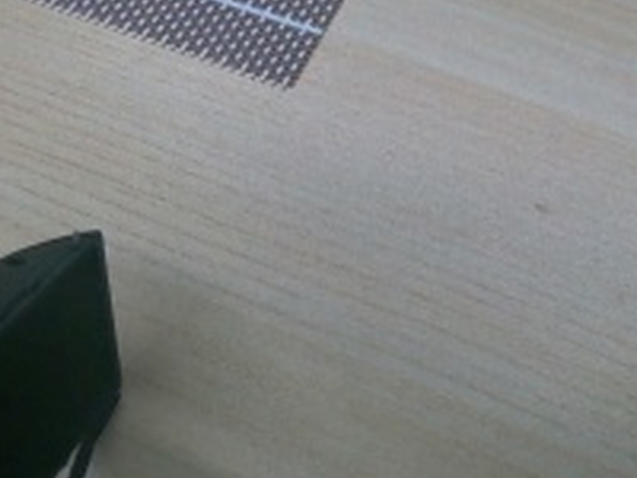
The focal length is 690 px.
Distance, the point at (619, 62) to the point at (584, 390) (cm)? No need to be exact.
6 centimeters.

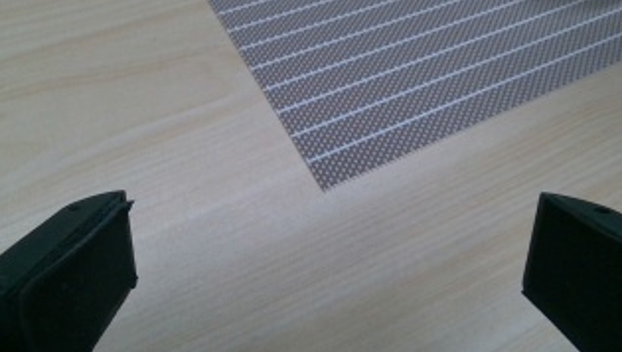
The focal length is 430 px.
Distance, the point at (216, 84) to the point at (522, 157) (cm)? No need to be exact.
12 centimeters.

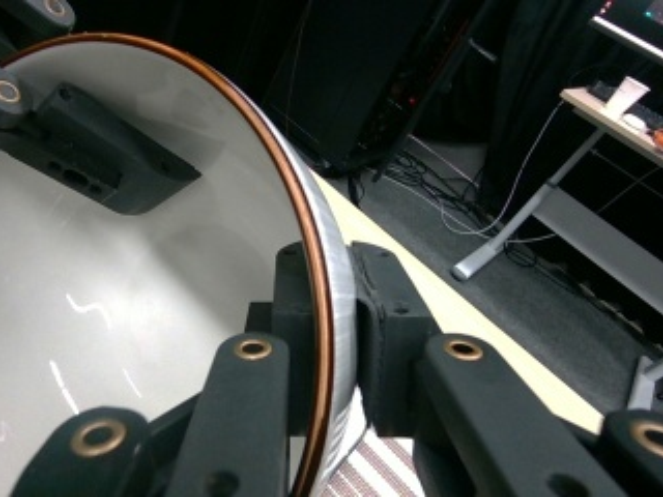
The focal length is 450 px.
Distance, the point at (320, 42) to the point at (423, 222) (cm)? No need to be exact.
87 centimeters.

